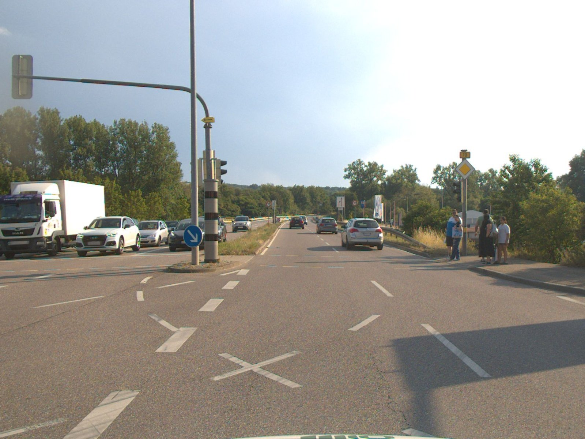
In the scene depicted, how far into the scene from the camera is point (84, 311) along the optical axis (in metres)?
9.58

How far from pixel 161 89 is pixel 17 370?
14.0 metres

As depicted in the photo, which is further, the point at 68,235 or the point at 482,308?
the point at 68,235

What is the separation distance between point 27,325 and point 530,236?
17.8 m

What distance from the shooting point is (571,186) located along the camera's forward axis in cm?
2001

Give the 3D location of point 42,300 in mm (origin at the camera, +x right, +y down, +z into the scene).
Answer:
(-4595, 1412, 11047)

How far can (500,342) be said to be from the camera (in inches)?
284

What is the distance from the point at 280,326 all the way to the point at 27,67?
1490 cm

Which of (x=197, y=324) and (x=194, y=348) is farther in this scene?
(x=197, y=324)

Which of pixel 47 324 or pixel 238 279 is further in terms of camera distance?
pixel 238 279

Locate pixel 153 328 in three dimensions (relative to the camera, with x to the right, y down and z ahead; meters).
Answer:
(-1.89, 1.41, 8.08)

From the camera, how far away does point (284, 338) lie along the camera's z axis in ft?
24.5

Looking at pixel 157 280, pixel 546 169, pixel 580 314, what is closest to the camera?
pixel 580 314

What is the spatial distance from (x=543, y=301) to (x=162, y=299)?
7012 millimetres

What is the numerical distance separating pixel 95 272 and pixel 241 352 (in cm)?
1135

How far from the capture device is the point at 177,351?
22.2 feet

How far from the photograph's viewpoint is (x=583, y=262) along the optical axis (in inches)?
654

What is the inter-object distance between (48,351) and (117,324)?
166cm

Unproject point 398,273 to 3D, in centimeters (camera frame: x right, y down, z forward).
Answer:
(296, 142, 1635)

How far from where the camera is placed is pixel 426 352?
6.76 metres

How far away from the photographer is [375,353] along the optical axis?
22.0 feet

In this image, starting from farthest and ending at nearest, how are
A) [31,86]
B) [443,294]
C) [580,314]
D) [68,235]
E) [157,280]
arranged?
[68,235] > [31,86] > [157,280] > [443,294] > [580,314]

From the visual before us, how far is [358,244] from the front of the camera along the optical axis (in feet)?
95.5
